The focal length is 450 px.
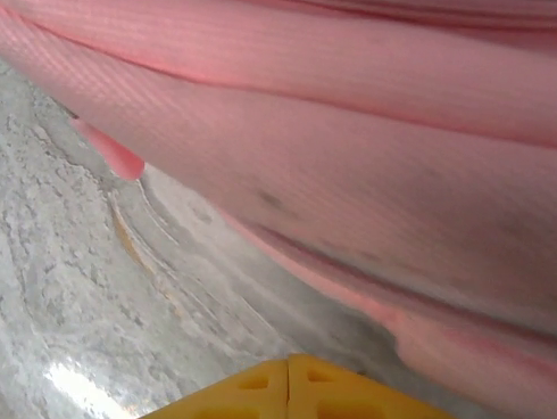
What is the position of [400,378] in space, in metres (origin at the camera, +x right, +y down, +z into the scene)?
(0.031, 0.043, 0.111)

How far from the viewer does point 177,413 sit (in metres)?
0.069

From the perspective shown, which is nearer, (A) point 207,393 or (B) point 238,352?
(A) point 207,393

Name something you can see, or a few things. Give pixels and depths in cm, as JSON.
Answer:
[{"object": "tabletop", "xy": [17, 279], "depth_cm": 13.1}]

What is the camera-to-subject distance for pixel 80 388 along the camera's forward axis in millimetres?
123

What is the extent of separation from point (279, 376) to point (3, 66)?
0.135m

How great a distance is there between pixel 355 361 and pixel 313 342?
1.2 cm

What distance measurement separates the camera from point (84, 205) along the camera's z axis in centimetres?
13.2

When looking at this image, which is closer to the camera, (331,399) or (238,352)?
(331,399)

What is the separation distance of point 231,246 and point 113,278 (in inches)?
1.41

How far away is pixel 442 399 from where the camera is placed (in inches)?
4.30

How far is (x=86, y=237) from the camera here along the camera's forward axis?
131 mm

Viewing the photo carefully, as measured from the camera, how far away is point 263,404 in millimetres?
71

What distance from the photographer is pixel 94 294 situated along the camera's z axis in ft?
0.417

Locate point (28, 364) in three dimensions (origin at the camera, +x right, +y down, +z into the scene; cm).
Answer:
(-7.1, 4.4, 12.6)

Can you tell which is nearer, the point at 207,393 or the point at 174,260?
the point at 207,393

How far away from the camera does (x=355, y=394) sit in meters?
0.073
